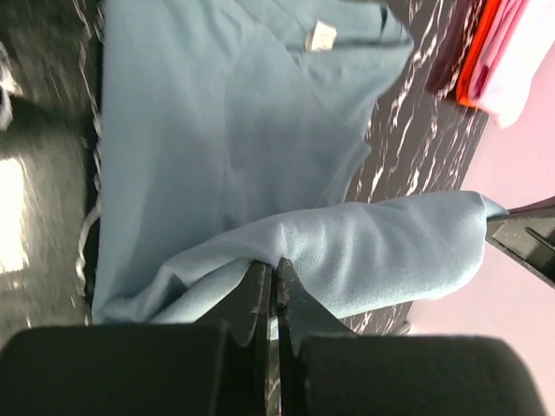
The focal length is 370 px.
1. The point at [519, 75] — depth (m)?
0.548 metres from the camera.
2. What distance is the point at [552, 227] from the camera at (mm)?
Looks like 271 millimetres.
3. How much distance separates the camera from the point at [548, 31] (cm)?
About 56.0 centimetres from the camera.
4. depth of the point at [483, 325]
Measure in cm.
Depth: 78.7 centimetres.
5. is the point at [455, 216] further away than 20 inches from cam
Nope.
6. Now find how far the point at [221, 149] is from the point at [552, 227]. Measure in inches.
9.9 inches
